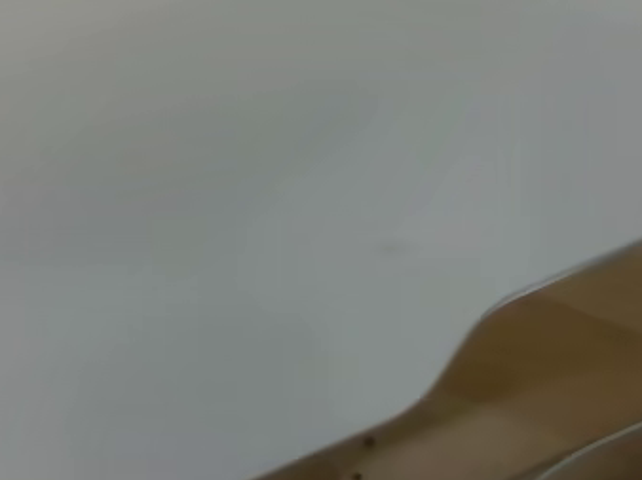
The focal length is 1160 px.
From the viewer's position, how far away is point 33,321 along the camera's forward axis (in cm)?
41.8

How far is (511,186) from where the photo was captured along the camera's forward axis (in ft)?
1.389

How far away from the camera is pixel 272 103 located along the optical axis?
43.3 centimetres

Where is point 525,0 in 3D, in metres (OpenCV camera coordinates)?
(0.076, -0.089, 0.438)

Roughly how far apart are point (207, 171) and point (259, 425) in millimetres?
95

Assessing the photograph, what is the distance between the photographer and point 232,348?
0.414 meters

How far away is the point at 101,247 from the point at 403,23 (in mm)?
138

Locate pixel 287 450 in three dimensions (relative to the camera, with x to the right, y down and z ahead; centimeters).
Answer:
(-1.2, 7.4, 40.6)

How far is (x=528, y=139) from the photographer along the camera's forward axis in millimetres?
427

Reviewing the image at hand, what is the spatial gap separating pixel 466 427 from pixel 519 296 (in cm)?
79.8

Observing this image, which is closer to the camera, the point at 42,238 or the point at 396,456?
the point at 42,238

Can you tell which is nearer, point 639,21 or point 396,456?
point 639,21

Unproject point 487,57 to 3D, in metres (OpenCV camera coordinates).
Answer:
(0.061, -0.067, 0.434)

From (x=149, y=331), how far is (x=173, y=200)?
0.049 metres

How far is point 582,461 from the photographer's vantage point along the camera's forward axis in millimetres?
1182

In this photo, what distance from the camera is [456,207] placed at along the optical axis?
423mm

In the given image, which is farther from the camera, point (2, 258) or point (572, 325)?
point (572, 325)

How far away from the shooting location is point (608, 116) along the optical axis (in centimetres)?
42.8

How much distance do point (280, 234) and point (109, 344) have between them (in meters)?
0.072

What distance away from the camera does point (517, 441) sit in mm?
1185

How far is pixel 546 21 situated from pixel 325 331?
142 mm
